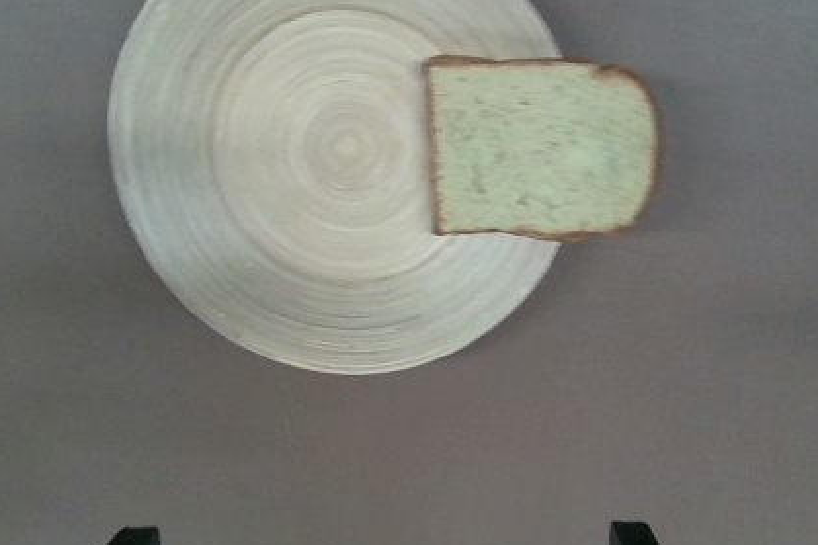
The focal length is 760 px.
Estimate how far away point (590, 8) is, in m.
0.491
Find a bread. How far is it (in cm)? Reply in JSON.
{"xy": [541, 141], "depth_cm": 46.7}
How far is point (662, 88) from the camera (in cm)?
50.2
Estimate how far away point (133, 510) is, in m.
0.616
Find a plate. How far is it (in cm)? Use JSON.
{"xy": [272, 151], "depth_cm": 51.7}
